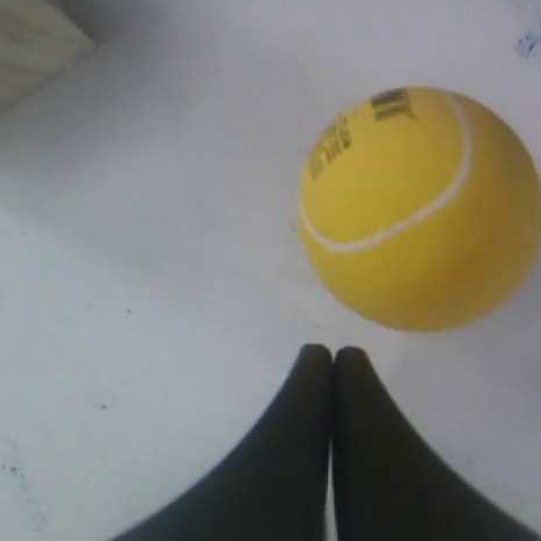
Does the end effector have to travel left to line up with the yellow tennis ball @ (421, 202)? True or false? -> False
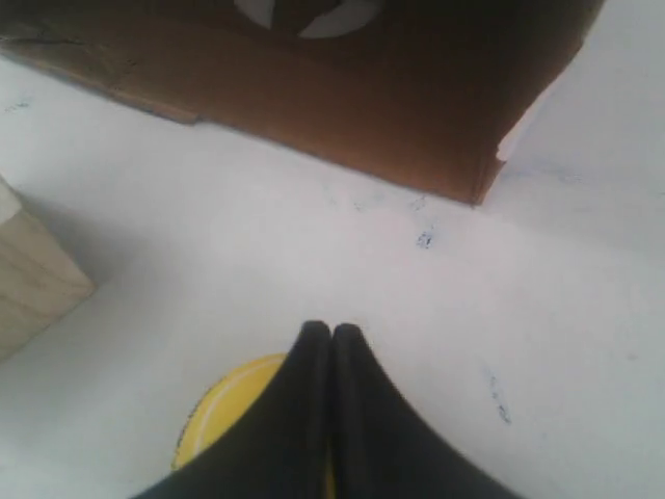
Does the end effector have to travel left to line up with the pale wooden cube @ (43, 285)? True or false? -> True
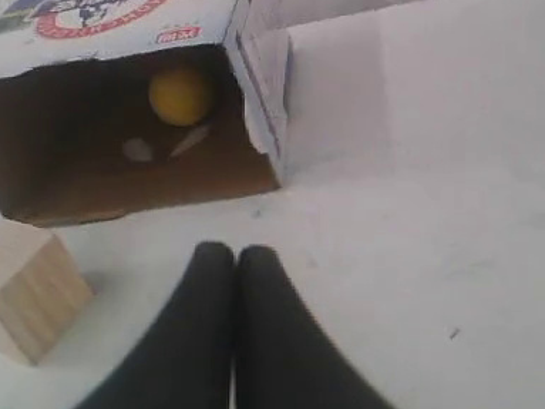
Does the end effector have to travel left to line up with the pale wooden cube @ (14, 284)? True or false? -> True
